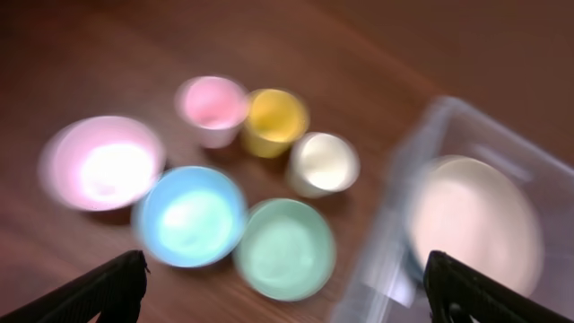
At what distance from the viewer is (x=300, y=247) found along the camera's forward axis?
40.0 centimetres

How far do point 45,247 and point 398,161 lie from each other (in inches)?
19.95

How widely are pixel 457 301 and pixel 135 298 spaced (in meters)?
0.094

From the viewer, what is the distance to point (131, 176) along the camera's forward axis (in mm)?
376

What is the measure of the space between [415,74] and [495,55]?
250mm

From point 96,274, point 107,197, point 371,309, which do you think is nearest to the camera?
point 96,274

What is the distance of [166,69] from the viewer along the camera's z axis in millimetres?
455

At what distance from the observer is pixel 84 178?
1.173 feet

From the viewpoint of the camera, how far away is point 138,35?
46.6 cm

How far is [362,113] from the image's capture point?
0.516m

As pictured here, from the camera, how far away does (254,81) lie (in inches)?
19.12

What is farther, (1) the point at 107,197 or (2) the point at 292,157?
(2) the point at 292,157

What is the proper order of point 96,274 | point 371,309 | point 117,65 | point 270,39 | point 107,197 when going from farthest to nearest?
point 270,39, point 117,65, point 371,309, point 107,197, point 96,274

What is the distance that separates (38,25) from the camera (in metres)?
0.432

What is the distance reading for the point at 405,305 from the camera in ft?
1.335

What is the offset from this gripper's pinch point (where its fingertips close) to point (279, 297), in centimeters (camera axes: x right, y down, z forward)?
(-1.0, 12.4, 24.5)

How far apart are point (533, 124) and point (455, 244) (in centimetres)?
38.6

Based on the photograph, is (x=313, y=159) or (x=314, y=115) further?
(x=314, y=115)

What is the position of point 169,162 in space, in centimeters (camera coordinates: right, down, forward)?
(-16.6, 0.1, 40.4)

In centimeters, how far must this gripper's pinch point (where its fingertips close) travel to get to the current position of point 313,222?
30.0

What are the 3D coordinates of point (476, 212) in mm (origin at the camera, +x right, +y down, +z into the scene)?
(290, 77, 447)

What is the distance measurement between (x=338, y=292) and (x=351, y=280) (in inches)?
0.97

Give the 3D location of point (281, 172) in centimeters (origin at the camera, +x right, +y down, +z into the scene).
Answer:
(-1.2, 1.5, 43.8)

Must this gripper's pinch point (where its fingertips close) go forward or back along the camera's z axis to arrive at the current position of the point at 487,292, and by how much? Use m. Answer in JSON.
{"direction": "back", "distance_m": 0.028}

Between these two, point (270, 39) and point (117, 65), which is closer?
point (117, 65)

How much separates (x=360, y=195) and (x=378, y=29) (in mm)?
369

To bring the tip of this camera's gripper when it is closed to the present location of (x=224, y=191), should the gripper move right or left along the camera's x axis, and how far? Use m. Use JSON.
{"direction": "left", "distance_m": 0.083}
